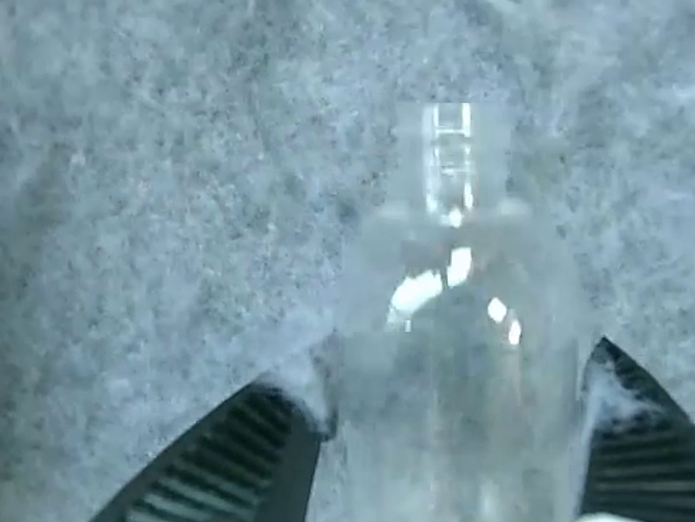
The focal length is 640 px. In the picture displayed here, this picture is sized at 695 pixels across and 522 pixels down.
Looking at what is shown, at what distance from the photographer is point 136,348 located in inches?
6.15

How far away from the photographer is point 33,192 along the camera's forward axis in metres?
0.15

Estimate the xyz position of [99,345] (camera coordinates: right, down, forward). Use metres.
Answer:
(-0.060, 0.020, 0.158)

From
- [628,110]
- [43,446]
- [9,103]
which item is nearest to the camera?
[628,110]

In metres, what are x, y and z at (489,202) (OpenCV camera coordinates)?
(0.028, -0.011, 0.125)

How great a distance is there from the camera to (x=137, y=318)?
0.15 m

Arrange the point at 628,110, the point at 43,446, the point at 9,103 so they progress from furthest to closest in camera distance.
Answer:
the point at 43,446
the point at 9,103
the point at 628,110

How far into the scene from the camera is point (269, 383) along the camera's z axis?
0.380ft

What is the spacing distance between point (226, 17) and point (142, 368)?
0.274 feet

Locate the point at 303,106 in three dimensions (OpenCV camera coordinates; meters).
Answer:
(-0.009, -0.031, 0.132)

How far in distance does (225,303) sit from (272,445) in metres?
0.05

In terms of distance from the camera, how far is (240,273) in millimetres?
145

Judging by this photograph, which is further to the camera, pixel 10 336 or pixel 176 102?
pixel 10 336

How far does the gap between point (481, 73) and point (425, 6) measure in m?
0.02

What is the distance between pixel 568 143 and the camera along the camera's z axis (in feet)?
0.41

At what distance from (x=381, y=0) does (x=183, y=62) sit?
0.04 meters

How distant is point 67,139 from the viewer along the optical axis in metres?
0.14

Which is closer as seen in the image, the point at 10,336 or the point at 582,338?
the point at 582,338

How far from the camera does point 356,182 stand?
134 millimetres

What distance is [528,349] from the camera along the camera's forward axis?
128mm

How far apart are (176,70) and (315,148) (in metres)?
0.03

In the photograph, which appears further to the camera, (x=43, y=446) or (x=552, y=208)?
(x=43, y=446)

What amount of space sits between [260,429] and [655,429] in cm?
6.1
